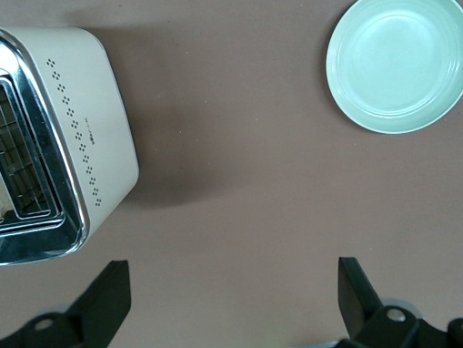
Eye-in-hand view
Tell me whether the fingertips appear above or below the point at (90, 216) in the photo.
below

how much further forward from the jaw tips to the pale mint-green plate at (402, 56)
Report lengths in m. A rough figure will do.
0.33 m

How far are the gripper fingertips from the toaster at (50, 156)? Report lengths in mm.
271 mm

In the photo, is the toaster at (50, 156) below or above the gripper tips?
above

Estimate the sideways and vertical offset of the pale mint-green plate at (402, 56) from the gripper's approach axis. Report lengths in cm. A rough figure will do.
right by 21 cm, up by 14 cm

